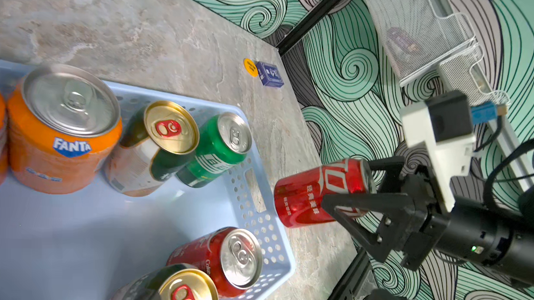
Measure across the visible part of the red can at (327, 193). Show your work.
True size: about 11.3 cm
Edge pixels: (275, 209), (369, 181)
Size in pixels = sqrt((369 - 275)^2 + (209 - 181)^2) = 98 px
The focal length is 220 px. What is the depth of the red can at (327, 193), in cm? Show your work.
Distance = focal length * true size / size in pixels = 220 * 11.3 / 98 = 25.4 cm
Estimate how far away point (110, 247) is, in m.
0.232
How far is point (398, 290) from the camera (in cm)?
68.5
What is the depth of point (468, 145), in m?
0.181
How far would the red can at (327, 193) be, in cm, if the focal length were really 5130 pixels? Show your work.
Distance = focal length * true size / size in pixels = 5130 * 11.3 / 98 = 591.5 cm
